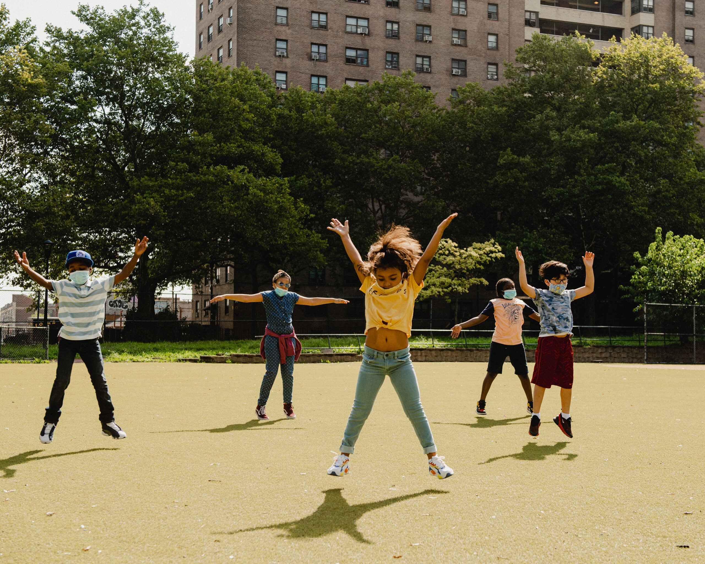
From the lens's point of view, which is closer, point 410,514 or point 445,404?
point 410,514

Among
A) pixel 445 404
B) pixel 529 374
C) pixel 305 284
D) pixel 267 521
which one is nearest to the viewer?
pixel 267 521

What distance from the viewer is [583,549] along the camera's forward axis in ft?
12.6

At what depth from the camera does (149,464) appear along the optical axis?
6117 millimetres

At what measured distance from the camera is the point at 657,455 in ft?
21.9

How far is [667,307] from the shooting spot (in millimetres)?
27062

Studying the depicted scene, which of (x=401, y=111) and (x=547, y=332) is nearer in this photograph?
(x=547, y=332)

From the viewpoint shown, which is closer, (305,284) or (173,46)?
(173,46)

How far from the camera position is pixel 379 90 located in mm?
44656

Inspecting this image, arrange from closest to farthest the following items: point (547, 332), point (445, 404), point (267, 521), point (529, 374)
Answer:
point (267, 521)
point (547, 332)
point (445, 404)
point (529, 374)

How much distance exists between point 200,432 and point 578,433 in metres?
4.40

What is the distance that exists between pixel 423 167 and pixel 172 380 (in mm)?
32296

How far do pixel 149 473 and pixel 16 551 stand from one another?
1933mm

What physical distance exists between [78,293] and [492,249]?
1250 inches

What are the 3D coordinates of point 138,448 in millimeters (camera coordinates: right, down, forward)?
(-2136, 1663, 6879)

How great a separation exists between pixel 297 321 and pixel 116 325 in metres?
14.4

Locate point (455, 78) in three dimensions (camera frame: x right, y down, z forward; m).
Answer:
(9.01, -17.76, 60.06)

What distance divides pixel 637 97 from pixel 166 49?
89.8 ft

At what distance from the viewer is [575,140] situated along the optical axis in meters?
39.3

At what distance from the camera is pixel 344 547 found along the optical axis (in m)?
3.87

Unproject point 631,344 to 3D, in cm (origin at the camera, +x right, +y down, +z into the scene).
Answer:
(1150, 256, 2847)

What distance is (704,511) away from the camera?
15.2ft

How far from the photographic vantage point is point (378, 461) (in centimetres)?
628
